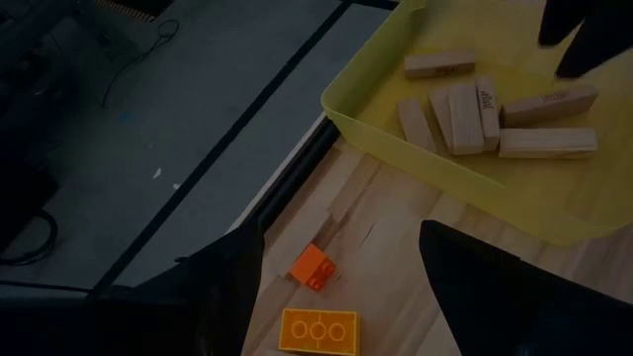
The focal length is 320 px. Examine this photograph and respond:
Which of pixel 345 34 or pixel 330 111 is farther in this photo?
pixel 345 34

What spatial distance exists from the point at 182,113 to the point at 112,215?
2.209 ft

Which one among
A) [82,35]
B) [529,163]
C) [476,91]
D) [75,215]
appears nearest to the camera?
[529,163]

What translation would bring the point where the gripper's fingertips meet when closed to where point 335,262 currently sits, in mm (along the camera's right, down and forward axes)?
(6, 59, 195)

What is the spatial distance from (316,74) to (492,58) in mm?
1411

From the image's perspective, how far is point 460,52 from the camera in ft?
1.175

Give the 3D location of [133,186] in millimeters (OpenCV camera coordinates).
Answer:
(-988, 31, 1691)

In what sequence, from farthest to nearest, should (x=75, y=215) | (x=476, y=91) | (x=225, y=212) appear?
(x=75, y=215) > (x=225, y=212) > (x=476, y=91)

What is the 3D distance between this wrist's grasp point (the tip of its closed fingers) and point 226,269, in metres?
0.050

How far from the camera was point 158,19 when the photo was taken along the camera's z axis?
99.52 inches

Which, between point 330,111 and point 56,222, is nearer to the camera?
point 330,111

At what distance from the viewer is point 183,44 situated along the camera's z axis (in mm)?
2223

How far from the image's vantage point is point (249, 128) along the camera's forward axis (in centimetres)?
164.8

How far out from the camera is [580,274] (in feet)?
0.797

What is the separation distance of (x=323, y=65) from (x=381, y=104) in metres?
1.428

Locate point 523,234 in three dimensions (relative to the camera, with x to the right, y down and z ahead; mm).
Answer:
(173, 46, 267)

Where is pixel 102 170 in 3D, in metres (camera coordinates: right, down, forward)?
(-1.248, -0.057, 1.830)

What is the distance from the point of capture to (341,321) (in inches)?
10.15

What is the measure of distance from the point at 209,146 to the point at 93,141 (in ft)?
2.955

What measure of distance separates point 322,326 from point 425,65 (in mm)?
296

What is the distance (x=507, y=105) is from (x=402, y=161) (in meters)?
0.112

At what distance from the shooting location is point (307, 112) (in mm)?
1580

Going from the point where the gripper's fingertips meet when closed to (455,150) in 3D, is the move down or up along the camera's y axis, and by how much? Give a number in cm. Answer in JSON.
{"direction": "up", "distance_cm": 4.7}

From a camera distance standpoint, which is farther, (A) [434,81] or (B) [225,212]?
(B) [225,212]

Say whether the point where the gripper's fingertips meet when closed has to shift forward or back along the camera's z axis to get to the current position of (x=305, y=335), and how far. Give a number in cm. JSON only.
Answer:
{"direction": "forward", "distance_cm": 15.1}

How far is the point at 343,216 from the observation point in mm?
325

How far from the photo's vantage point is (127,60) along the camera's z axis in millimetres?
2353
